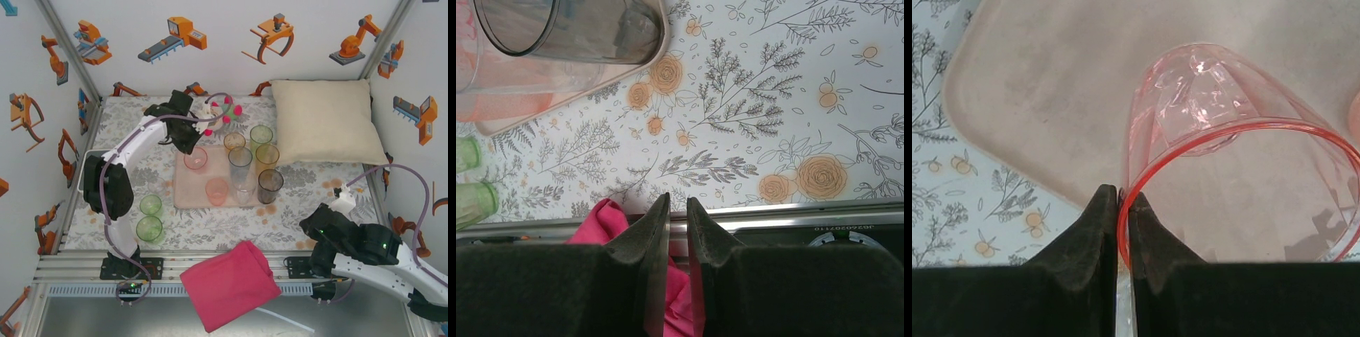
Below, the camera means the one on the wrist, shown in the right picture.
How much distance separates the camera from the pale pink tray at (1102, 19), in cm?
22.6 cm
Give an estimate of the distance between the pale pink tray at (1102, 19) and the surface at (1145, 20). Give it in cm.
2.4 cm
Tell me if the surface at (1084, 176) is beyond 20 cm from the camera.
Yes
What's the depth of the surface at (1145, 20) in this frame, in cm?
22.7 cm
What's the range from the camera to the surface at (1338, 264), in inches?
1.4 in
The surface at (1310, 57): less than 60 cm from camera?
Yes
